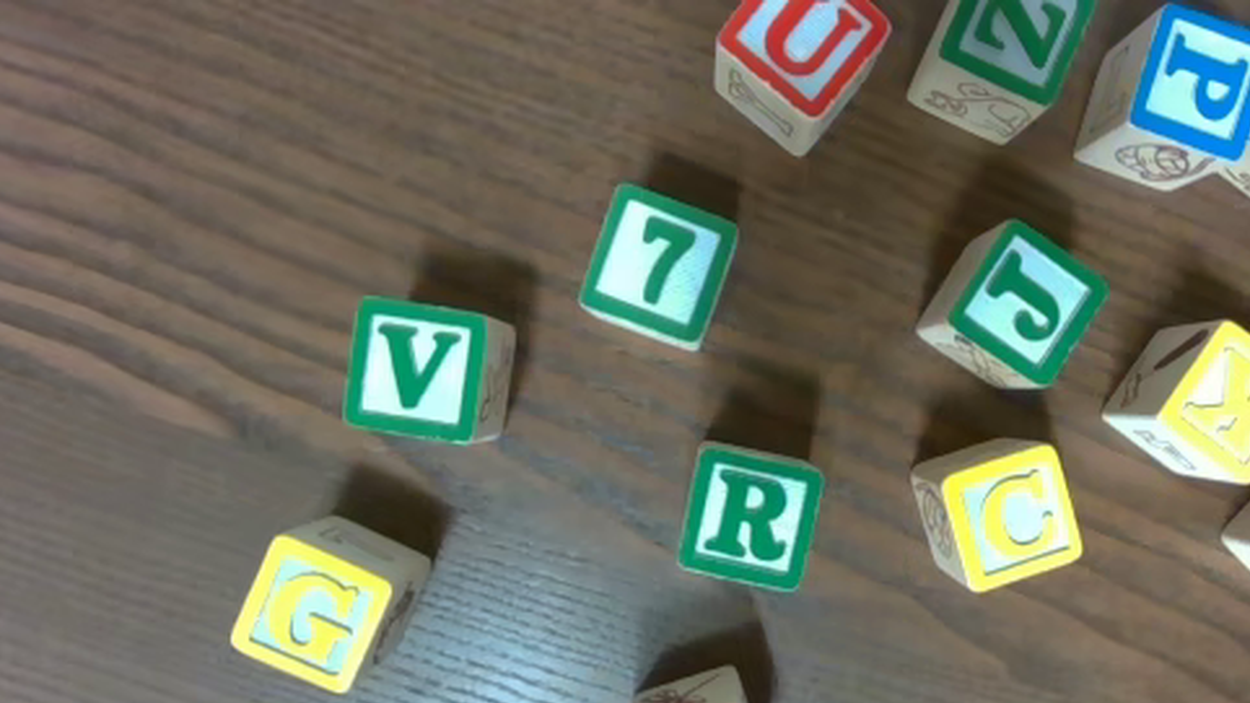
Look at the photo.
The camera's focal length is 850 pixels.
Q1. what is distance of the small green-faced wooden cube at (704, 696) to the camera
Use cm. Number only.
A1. 21.5

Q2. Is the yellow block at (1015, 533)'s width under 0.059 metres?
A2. yes

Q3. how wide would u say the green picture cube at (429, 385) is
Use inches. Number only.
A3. 1.4

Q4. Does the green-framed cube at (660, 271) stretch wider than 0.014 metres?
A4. yes

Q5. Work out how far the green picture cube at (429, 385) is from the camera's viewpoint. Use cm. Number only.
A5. 19.2

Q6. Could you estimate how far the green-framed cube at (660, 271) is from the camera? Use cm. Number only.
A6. 19.3

